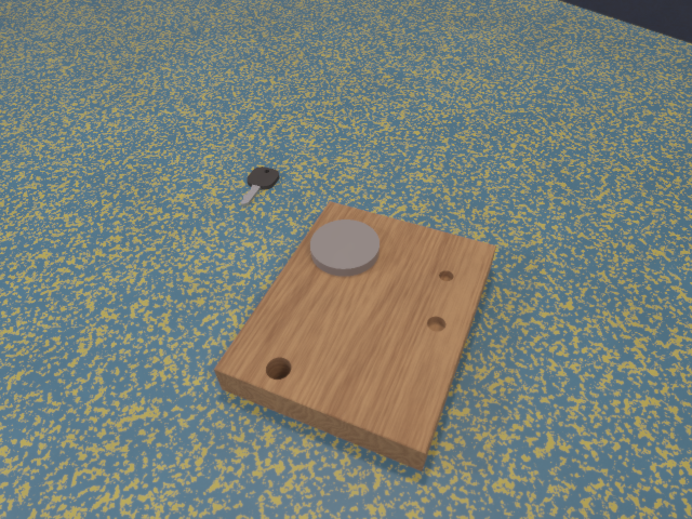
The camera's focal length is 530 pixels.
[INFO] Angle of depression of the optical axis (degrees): 47 deg
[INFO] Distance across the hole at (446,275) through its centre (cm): 0.8 centimetres
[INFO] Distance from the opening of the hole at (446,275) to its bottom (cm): 0.4 centimetres
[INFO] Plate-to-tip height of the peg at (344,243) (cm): 0.6 centimetres
